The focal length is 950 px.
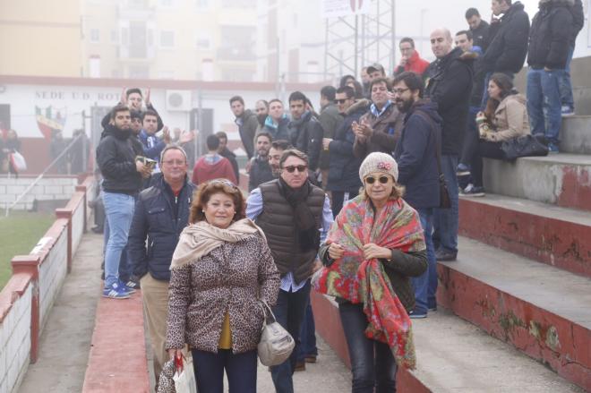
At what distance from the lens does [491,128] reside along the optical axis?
33.4 ft

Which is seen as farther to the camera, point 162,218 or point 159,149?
point 159,149

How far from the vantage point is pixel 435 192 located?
746cm

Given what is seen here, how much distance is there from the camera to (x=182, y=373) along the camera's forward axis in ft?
16.3

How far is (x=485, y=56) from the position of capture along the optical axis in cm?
1119

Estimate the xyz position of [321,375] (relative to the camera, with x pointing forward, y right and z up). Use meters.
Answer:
(7.70, 0.21, -1.45)

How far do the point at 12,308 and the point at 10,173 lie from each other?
21685 millimetres

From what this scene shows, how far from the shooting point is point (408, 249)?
556cm

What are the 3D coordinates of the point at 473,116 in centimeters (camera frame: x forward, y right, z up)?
(1070, 201, 90)

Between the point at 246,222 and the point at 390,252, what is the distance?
846 mm

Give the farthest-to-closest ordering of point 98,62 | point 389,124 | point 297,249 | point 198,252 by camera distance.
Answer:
point 98,62
point 389,124
point 297,249
point 198,252

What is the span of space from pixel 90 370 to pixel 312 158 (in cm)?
399

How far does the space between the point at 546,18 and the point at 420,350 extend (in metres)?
5.14

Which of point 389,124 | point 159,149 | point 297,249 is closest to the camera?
point 297,249

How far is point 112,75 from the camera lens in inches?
3125

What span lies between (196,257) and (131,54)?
246 feet

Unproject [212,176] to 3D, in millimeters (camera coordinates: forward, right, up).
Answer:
(11977, -1046, 249)

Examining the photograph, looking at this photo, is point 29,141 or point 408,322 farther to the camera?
point 29,141

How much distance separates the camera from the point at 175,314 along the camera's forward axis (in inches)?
200

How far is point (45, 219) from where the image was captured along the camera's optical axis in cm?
2303

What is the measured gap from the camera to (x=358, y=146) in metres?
8.76

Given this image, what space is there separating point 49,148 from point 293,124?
79.4 ft

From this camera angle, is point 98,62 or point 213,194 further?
point 98,62
